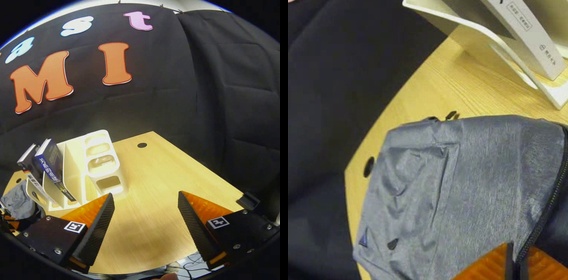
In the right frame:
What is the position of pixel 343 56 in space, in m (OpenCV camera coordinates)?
(-0.220, -0.220, 0.525)

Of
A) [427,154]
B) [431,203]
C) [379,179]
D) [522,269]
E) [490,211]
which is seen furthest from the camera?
[379,179]

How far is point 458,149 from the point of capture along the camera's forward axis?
283 millimetres

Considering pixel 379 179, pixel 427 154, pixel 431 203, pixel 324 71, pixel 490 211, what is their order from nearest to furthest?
1. pixel 490 211
2. pixel 431 203
3. pixel 427 154
4. pixel 379 179
5. pixel 324 71

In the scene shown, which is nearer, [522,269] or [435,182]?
[522,269]

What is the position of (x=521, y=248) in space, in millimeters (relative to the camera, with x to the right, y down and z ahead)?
(49, 71, 115)

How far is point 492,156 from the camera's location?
9.17 inches

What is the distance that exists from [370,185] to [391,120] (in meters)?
0.212

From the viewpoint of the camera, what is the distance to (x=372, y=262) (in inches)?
12.99

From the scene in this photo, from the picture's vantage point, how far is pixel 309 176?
2.242 feet

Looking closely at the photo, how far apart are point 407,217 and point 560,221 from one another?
216mm

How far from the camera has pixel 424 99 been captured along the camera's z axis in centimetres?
50.1

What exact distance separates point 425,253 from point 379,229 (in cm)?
11.7

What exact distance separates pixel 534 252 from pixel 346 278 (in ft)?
2.915

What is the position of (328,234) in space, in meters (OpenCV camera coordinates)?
(-0.393, 0.367, 0.760)

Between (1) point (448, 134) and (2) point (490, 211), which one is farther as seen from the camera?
(1) point (448, 134)

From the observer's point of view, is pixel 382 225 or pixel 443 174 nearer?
pixel 443 174

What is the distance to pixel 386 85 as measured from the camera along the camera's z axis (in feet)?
2.032

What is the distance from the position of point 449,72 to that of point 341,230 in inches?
27.92

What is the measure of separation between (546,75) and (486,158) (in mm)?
142

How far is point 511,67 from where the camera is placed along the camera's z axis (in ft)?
0.801

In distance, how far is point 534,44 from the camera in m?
0.223

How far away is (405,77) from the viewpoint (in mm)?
625
